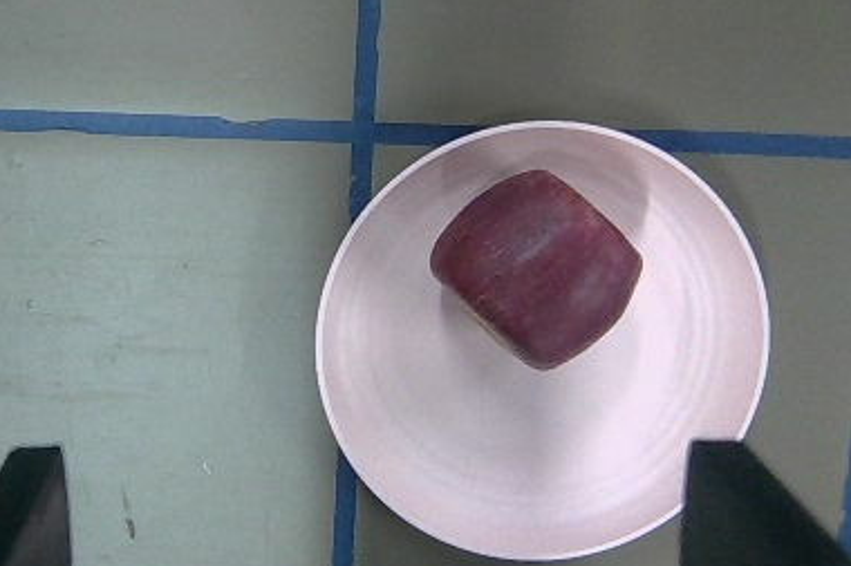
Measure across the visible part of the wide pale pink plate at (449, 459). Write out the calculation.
Actual size ~ 19.9 cm
Edges: (392, 511), (686, 167)
Size in pixels = sqrt((686 - 392)**2 + (511 - 167)**2) = 453 px
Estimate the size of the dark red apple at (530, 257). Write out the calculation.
Actual size ~ 7.4 cm
Edges: (472, 199), (605, 331)
Size in pixels = sqrt((605 - 472)**2 + (331 - 199)**2) = 187 px
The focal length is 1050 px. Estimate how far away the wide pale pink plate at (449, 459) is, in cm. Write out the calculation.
Distance = focal length * actual size / size in pixels = 1050 * 19.9 / 453 = 46.1 cm
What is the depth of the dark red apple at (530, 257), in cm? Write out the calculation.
Distance = focal length * actual size / size in pixels = 1050 * 7.4 / 187 = 41.6 cm
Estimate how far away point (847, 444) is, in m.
0.494
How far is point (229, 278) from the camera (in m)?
0.486
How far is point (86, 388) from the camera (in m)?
0.495
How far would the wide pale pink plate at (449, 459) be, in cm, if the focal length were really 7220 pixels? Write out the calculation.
Distance = focal length * actual size / size in pixels = 7220 * 19.9 / 453 = 317.2 cm
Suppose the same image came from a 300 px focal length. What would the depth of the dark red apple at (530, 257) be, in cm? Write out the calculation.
Distance = focal length * actual size / size in pixels = 300 * 7.4 / 187 = 11.9 cm
